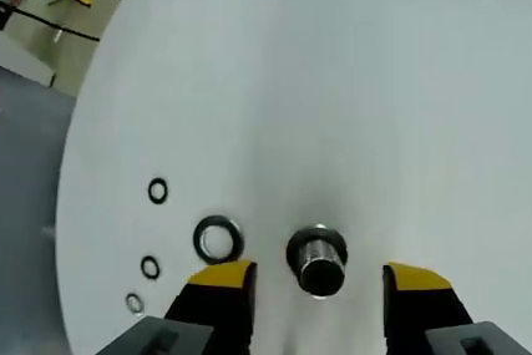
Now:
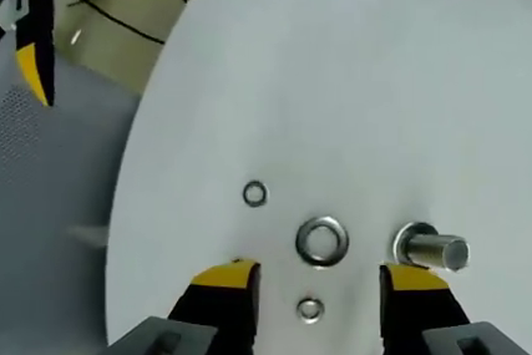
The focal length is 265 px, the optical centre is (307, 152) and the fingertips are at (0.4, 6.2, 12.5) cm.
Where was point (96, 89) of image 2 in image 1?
[40, 96]
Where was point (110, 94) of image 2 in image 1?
[51, 100]
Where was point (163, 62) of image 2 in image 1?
[97, 63]
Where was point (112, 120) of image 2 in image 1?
[56, 124]
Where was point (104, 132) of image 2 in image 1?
[50, 137]
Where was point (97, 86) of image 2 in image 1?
[41, 94]
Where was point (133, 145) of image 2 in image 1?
[71, 147]
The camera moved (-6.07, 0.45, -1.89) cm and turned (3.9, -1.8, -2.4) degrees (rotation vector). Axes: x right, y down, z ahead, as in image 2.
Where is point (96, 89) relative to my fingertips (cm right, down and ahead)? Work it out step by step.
Match in image 1: (40, 96)
Lens distortion: too large to triangulate
Estimated depth ≈ 18.5 cm
Right of the camera ≈ -19.9 cm
Down from the camera ≈ -5.9 cm
Offset = (right, down, depth) − fingertips = (-19.9, -5.9, 18.5) − (0.4, 6.2, 12.5) = (-20.3, -12.1, 6.0) cm
Between the fingers? no
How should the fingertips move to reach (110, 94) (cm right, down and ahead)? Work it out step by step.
Match in image 1: (51, 100)
Lens distortion: too large to triangulate
Estimated depth ≈ 19.9 cm
Right of the camera ≈ -19.1 cm
Down from the camera ≈ -5.6 cm
Offset = (right, down, depth) − fingertips = (-19.1, -5.6, 19.9) − (0.4, 6.2, 12.5) = (-19.5, -11.8, 7.4) cm
Between the fingers? no
